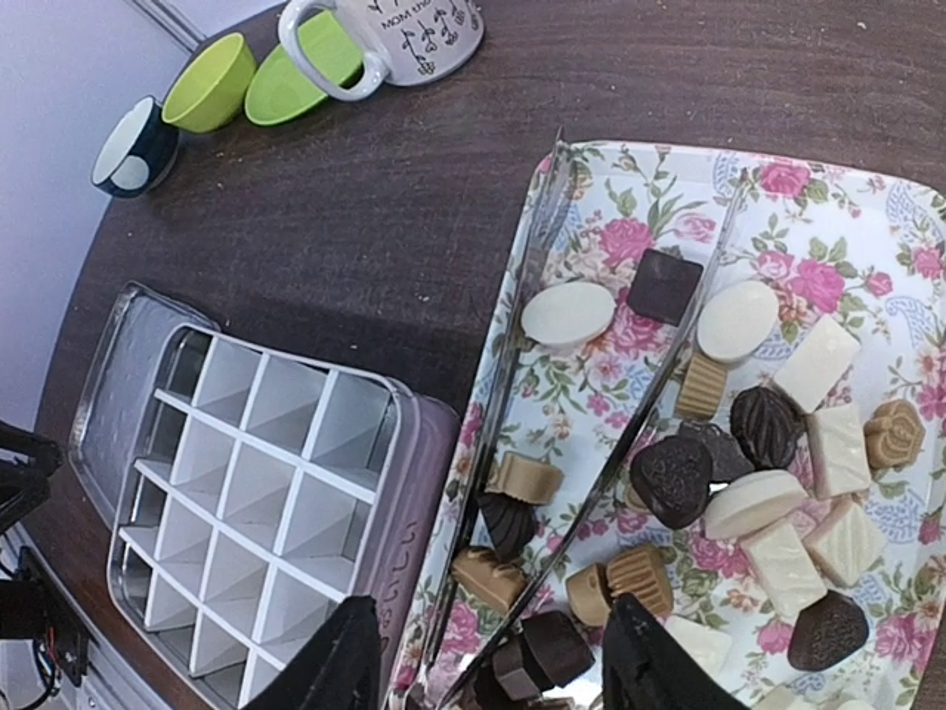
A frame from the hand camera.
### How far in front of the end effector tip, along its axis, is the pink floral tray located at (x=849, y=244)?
12.2 cm.

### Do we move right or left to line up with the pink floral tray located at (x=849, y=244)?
Right.

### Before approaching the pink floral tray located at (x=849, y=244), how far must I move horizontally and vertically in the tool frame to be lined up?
Right 16.4 cm; up 5.8 cm.

